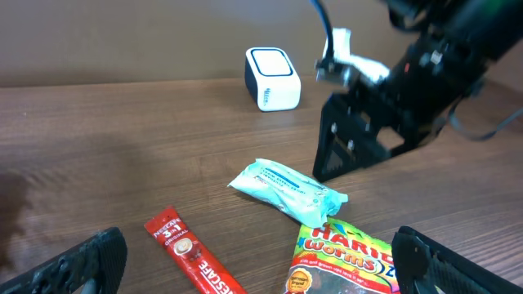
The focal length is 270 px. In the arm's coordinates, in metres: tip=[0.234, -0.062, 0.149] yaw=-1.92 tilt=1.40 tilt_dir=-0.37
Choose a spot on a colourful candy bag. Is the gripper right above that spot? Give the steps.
Colourful candy bag: pixel (341, 265)
Where the gripper would land: below the image
Gap right in the image ≈ 0.088 m
Gap up in the image ≈ 0.075 m
Image right, in the arm's axes = (cos(yaw), sin(yaw)) = (cos(-1.92), sin(-1.92)) = (-0.342, -0.940)
Image up, in the arm's axes = (-sin(yaw), cos(yaw)) = (0.940, -0.342)
Move = gap right × image right + gap up × image up = 0.088 × (-0.342, -0.940) + 0.075 × (0.940, -0.342) = (0.040, -0.108) m
New position = tip + move = (0.234, -0.062) + (0.040, -0.108) = (0.274, -0.170) m
Distance to move = √(0.040² + (-0.108)²) = 0.115 m
Lined up (within 0.02 m)? 0.115 ≥ 0.02, so no
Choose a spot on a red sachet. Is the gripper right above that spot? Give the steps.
Red sachet: pixel (204, 269)
Where the gripper would land: below the image
Gap right in the image ≈ -0.036 m
Gap up in the image ≈ 0.072 m
Image right, in the arm's axes = (cos(yaw), sin(yaw)) = (cos(-1.92), sin(-1.92)) = (-0.342, -0.940)
Image up, in the arm's axes = (-sin(yaw), cos(yaw)) = (0.940, -0.342)
Move = gap right × image right + gap up × image up = -0.036 × (-0.342, -0.940) + 0.072 × (0.940, -0.342) = (0.080, 0.009) m
New position = tip + move = (0.234, -0.062) + (0.080, 0.009) = (0.314, -0.053) m
Distance to move = √(0.080² + 0.009²) = 0.081 m
Lined up (within 0.02 m)? 0.081 ≥ 0.02, so no
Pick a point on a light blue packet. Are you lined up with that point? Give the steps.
Light blue packet: pixel (273, 183)
Where the gripper would land: below the image
Gap right in the image ≈ 0.029 m
Gap up in the image ≈ 0.179 m
Image right, in the arm's axes = (cos(yaw), sin(yaw)) = (cos(-1.92), sin(-1.92)) = (-0.342, -0.940)
Image up, in the arm's axes = (-sin(yaw), cos(yaw)) = (0.940, -0.342)
Move = gap right × image right + gap up × image up = 0.029 × (-0.342, -0.940) + 0.179 × (0.940, -0.342) = (0.158, -0.088) m
New position = tip + move = (0.234, -0.062) + (0.158, -0.088) = (0.392, -0.150) m
Distance to move = √(0.158² + (-0.088)²) = 0.181 m
Lined up (within 0.02 m)? 0.181 ≥ 0.02, so no
